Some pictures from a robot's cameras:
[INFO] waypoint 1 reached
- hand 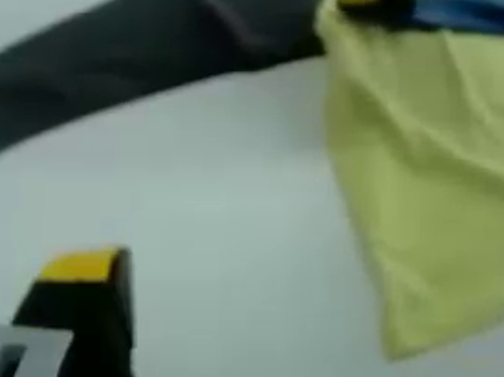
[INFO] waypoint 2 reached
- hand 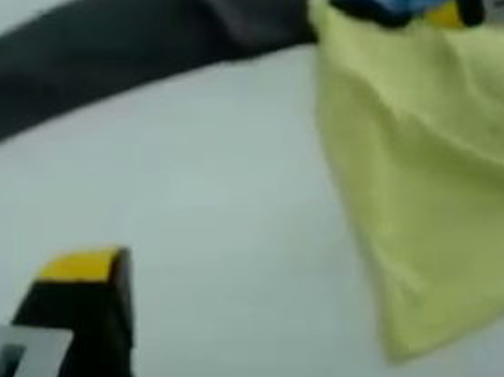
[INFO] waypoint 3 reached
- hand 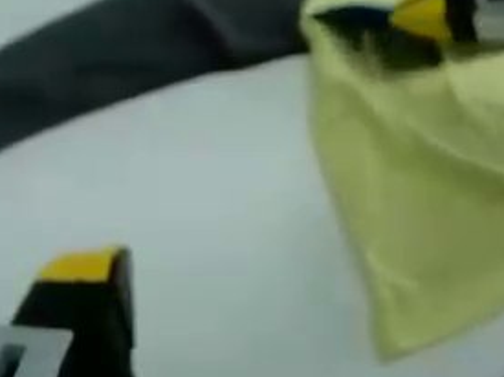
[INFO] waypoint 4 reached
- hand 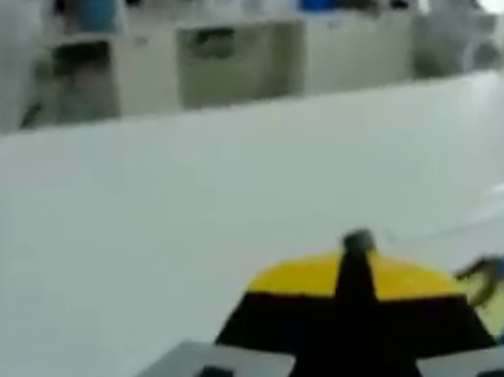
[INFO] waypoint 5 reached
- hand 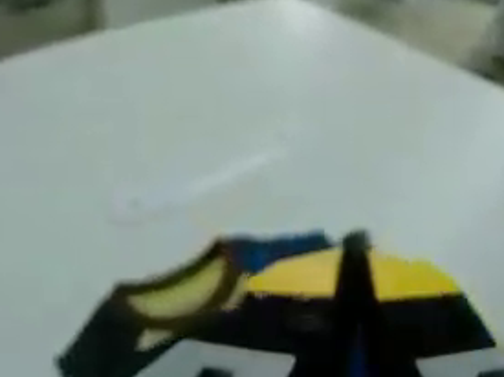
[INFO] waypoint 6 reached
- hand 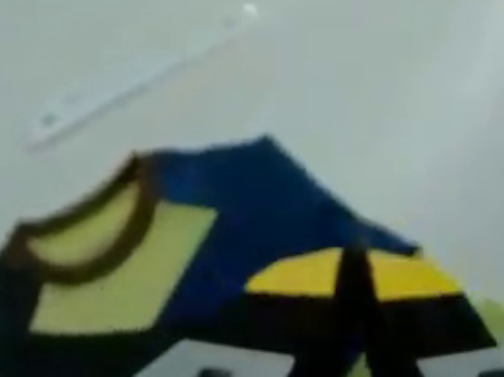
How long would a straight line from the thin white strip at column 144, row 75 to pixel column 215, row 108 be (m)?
0.095 meters

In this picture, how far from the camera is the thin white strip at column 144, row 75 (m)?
0.378 meters

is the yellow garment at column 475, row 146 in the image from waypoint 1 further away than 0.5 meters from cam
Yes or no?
no

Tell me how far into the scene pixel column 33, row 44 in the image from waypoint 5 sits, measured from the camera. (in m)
2.787 meters

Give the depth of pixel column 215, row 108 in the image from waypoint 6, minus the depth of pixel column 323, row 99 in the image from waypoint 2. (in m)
0.086 meters

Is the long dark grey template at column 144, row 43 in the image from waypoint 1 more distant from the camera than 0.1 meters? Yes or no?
yes

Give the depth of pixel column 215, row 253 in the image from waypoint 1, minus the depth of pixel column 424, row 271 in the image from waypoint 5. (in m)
0.131 meters

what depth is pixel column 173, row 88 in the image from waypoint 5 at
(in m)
0.664 meters

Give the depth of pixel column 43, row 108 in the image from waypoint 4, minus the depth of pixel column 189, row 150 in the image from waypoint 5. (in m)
2.344 meters

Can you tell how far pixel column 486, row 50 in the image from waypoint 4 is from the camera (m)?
1.992 meters

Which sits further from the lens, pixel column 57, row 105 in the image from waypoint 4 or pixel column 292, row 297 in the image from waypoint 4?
pixel column 57, row 105 in the image from waypoint 4

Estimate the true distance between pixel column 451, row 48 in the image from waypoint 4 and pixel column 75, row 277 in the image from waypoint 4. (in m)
2.376 meters

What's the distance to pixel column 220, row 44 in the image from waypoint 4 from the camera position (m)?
4.717 meters

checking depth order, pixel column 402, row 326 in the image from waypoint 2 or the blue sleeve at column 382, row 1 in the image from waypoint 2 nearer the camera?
pixel column 402, row 326 in the image from waypoint 2

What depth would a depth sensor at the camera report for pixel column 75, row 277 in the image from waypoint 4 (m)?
0.536 meters

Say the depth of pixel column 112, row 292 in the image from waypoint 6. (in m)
0.255 meters

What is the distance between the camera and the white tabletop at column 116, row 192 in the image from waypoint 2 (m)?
0.219 meters

